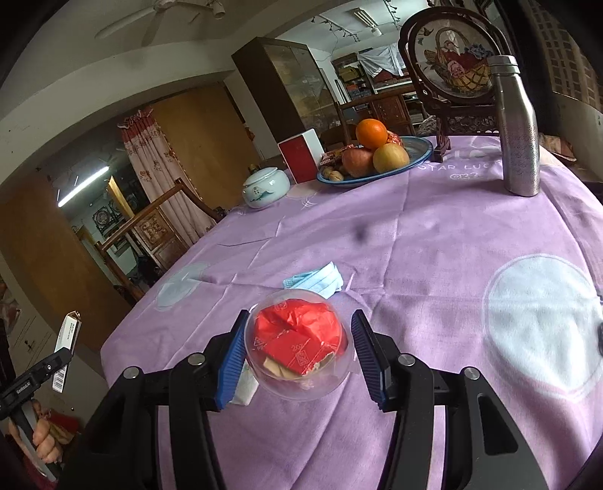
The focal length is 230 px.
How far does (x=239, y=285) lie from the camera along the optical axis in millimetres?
352

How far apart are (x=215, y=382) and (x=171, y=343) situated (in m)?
0.306

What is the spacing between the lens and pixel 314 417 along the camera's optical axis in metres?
0.151

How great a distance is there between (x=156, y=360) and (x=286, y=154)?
61.1cm

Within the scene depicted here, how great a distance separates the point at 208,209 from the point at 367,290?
3.325 feet

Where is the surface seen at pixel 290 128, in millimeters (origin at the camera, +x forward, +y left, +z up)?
(2255, 140, 1398)

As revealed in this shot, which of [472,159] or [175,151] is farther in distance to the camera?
[175,151]

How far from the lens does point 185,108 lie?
174.5 cm

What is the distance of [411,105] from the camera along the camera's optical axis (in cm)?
308.8

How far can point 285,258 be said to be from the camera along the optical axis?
356mm

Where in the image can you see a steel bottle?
[518,128]

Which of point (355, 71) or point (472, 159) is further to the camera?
point (355, 71)

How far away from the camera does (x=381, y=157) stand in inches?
17.15

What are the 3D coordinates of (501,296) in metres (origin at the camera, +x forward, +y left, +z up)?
(0.150, -0.178, -0.036)

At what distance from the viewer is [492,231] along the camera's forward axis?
0.698 feet

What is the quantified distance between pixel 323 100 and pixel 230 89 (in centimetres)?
130.9

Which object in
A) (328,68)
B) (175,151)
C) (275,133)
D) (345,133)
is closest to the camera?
(345,133)

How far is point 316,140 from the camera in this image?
63.1 centimetres

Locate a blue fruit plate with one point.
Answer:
(418, 158)
